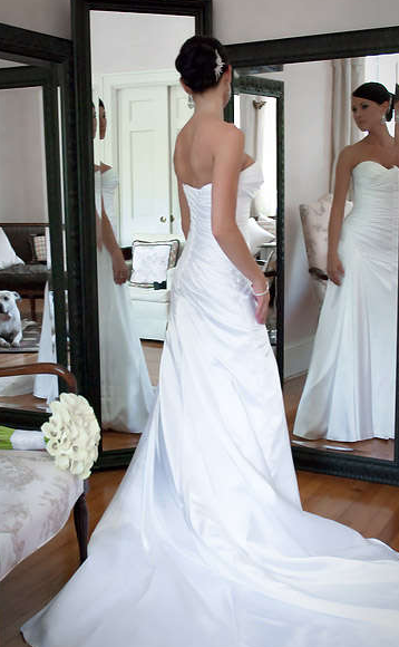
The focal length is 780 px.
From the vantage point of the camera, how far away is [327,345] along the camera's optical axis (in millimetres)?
3707

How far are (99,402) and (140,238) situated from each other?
0.82 m

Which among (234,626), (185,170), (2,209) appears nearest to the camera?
(234,626)

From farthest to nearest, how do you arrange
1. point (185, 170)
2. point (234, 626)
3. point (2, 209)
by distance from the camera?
point (2, 209) → point (185, 170) → point (234, 626)

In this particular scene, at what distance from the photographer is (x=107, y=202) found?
366 cm

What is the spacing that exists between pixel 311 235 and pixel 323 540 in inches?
61.4

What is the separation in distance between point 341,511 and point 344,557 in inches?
26.9

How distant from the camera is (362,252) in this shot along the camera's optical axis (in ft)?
11.8

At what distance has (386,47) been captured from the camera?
11.1ft

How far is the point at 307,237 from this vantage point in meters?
3.73

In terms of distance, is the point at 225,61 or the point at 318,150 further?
the point at 318,150

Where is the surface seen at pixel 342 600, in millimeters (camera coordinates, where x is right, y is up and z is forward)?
(442, -854, 2395)

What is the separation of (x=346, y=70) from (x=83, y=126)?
3.99ft

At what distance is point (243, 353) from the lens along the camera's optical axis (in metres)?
2.68

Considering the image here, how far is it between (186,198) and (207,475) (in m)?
0.98

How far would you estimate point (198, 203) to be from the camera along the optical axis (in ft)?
8.71

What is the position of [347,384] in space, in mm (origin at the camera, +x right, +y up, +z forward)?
(701, -288, 3681)

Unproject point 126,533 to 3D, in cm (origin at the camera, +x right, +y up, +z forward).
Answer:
(-25, -71, 264)

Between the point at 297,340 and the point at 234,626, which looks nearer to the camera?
the point at 234,626

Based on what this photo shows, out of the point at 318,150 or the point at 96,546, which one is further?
the point at 318,150

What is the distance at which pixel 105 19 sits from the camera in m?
3.56

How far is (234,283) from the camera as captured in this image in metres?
2.68

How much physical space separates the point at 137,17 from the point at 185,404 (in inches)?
76.8
